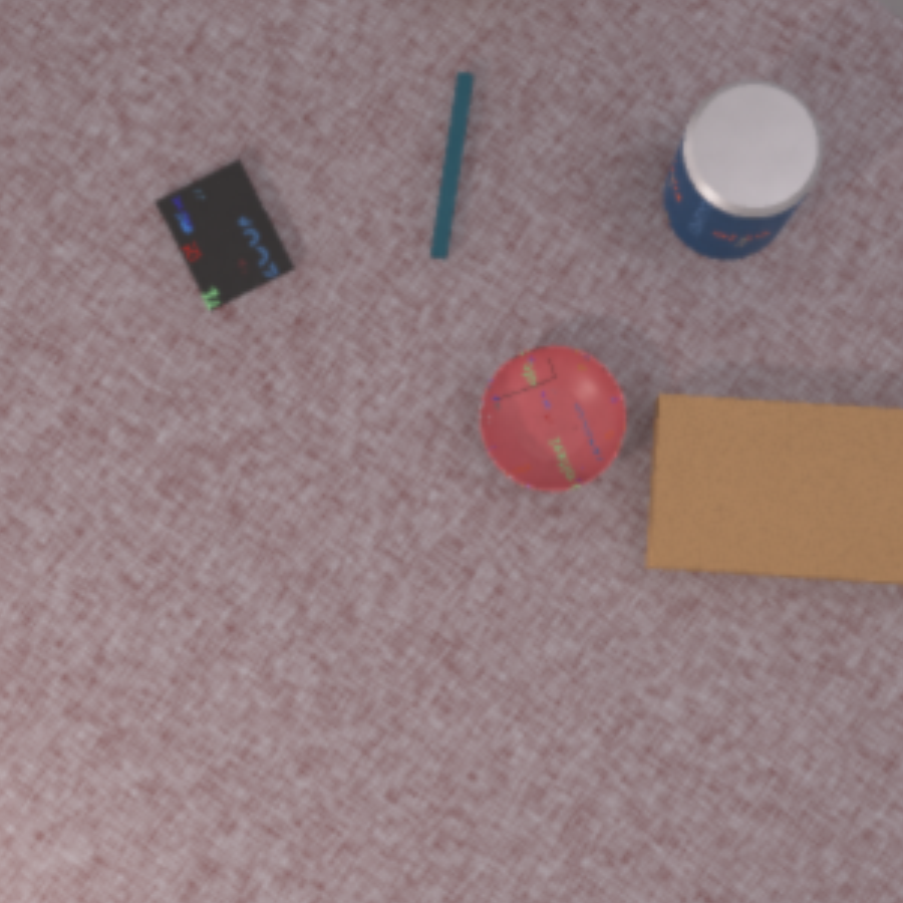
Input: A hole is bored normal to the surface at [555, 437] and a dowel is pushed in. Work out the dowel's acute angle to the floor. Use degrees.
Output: 90
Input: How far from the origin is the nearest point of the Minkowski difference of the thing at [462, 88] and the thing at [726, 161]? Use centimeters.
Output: 12.0
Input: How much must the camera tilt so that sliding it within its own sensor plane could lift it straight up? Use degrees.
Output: 83
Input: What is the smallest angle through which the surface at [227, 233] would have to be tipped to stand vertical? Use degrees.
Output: 90
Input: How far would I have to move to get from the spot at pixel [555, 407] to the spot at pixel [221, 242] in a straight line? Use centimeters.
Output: 21.7
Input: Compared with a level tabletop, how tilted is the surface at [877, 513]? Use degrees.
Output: 0
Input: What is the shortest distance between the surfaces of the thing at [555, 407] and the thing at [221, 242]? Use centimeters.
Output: 13.4
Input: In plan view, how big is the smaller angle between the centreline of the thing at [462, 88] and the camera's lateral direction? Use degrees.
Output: 82
